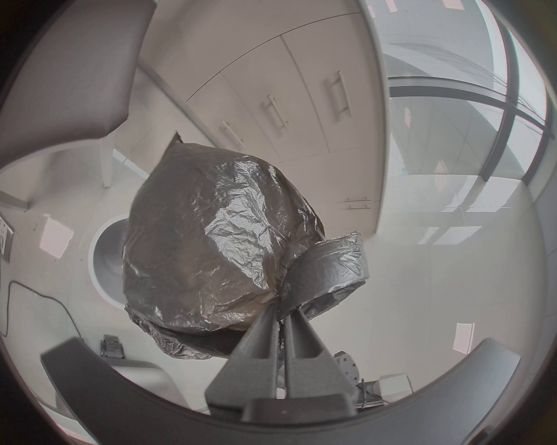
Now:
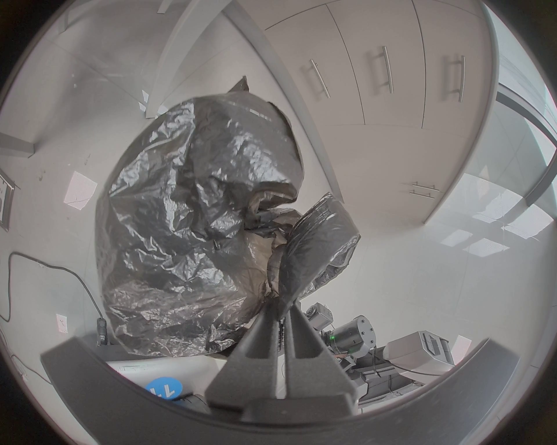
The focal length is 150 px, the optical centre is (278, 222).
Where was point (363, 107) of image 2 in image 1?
[275, 149]
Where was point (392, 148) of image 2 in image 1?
[313, 175]
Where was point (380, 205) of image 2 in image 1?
[329, 226]
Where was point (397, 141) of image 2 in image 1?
[314, 169]
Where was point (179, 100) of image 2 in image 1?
[127, 172]
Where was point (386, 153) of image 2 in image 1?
[310, 181]
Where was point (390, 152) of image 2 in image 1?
[313, 179]
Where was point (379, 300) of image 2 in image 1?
[348, 315]
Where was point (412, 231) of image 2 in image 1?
[365, 242]
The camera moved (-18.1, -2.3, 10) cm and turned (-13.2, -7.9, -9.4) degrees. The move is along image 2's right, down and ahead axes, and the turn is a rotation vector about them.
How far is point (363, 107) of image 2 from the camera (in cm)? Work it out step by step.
Same point in image 1: (275, 149)
Lens distortion: too large to triangulate
Estimated depth ~ 42.1 cm
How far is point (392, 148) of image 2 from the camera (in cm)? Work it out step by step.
Same point in image 1: (313, 175)
Lens distortion: too large to triangulate
Estimated depth ~ 51.1 cm
